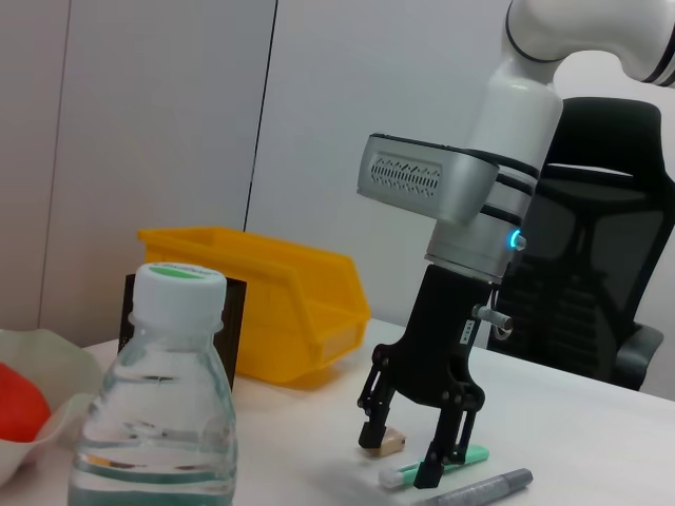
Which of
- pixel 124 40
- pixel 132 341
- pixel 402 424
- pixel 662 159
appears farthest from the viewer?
pixel 662 159

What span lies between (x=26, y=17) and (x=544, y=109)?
1.444 ft

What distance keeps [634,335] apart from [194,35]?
1112mm

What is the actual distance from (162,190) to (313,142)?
0.26 meters

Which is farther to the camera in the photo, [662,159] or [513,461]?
[662,159]

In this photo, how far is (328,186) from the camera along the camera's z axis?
96.2 cm

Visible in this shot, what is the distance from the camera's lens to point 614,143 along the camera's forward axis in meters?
1.70

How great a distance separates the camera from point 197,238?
728 mm

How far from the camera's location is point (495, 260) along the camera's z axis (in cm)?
41.3

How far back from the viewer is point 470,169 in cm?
38.3

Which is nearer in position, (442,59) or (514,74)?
(514,74)

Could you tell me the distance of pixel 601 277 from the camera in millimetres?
1687

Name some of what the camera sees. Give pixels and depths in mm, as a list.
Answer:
- eraser (385, 441): 507 mm

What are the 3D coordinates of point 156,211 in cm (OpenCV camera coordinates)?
(-21.2, -5.4, 78.5)

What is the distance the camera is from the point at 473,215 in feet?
1.30

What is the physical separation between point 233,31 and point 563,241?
48.67 inches

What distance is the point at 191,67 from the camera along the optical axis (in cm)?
79.0

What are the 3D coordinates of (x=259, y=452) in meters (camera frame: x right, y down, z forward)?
(-0.052, 0.147, 0.480)
